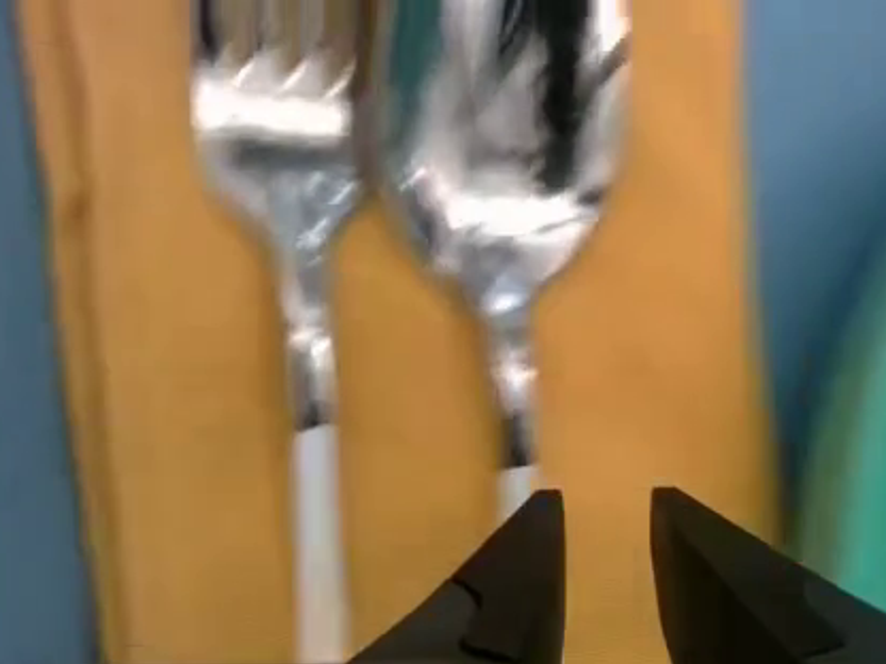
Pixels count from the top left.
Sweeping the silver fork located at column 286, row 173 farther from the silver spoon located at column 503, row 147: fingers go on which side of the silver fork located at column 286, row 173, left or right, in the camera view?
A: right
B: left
A: right
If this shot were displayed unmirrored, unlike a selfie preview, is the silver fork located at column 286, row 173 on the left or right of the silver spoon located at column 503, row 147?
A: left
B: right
A: left
